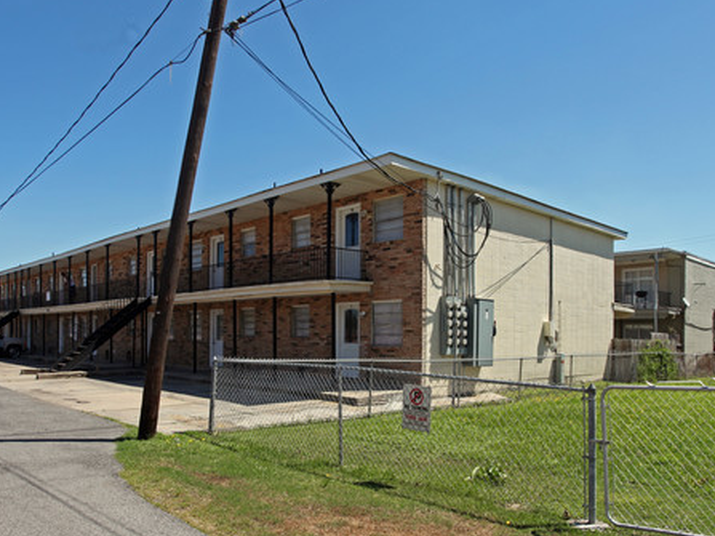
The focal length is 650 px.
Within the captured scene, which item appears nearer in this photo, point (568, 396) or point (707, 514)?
point (707, 514)

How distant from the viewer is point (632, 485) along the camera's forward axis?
23.3 ft

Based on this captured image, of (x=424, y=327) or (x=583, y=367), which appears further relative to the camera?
(x=583, y=367)

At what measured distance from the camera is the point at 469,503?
611cm

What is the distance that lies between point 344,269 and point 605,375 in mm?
10994

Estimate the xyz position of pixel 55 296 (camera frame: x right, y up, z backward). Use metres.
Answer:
(-16.52, -1.57, -34.19)

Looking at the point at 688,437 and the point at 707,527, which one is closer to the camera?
the point at 707,527

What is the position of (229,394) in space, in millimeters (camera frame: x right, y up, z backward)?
(-2882, -2841, -14346)

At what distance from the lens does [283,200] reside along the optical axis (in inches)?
751

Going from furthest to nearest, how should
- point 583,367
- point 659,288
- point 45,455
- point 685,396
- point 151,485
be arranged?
point 659,288 → point 583,367 → point 685,396 → point 45,455 → point 151,485

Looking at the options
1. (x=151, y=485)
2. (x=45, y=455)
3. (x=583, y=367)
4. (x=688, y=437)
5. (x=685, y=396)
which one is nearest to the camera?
(x=151, y=485)

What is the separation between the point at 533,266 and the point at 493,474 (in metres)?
14.2

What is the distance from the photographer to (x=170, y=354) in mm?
25025

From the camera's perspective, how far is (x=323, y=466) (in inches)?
303

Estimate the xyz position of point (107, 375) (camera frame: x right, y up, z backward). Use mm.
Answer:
(-9012, -3871, -22718)

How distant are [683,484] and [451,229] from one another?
10649 mm

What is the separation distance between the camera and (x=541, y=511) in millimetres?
5882

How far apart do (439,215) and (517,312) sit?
4451 millimetres

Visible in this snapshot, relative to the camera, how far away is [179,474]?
7.05m

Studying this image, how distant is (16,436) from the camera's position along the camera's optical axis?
941cm

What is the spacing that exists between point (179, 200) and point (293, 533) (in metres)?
5.49

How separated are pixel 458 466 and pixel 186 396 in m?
9.66

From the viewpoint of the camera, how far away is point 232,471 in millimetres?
7243
